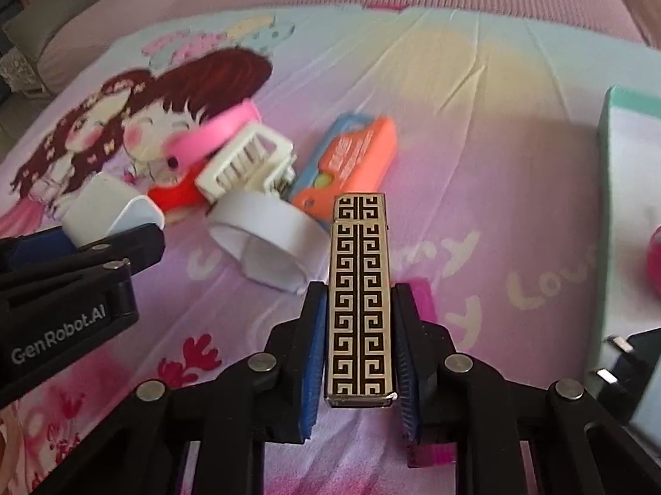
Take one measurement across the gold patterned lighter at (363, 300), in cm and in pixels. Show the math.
Actual size ≈ 1.8 cm
Edge pixels: (329, 300), (389, 300)
Apparent size = 389 − 329 = 60 px
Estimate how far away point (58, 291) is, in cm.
7.0
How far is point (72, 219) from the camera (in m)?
0.14
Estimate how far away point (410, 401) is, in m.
0.07
